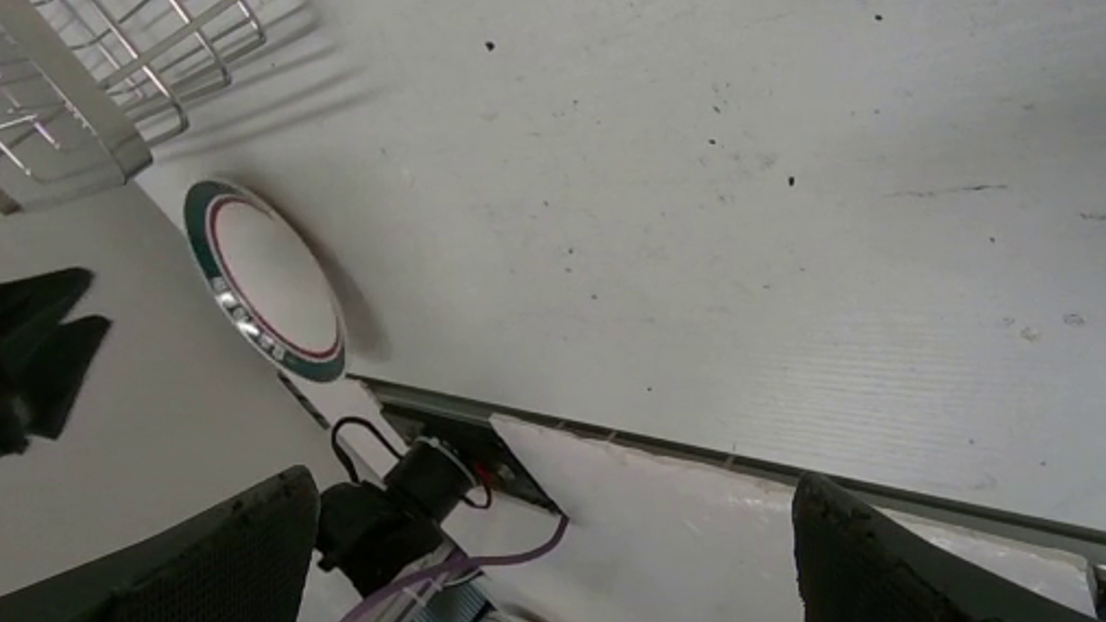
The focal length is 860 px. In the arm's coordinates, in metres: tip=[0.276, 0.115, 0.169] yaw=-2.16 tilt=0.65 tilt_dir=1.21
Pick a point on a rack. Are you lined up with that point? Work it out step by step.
Rack: pixel (33, 51)
Going straight down, the gripper lands at: (942, 30)
Error right in the image ≈ -0.272 m
Error up in the image ≈ -0.061 m
Image right, in the arm's axes = (cos(yaw), sin(yaw)) = (cos(-2.16), sin(-2.16)) = (-0.556, -0.831)
Image up, in the arm's axes = (-sin(yaw), cos(yaw)) = (0.831, -0.556)
Move = error right × image right + error up × image up = -0.272 × (-0.556, -0.831) + (-0.061) × (0.831, -0.556) = (0.101, 0.260) m
New position = tip + move = (0.276, 0.115) + (0.101, 0.260) = (0.377, 0.375) m
Length of the move = √(0.101² + 0.260²) = 0.279 m
Lined up (within 0.02 m)? 0.279 ≥ 0.02, so no
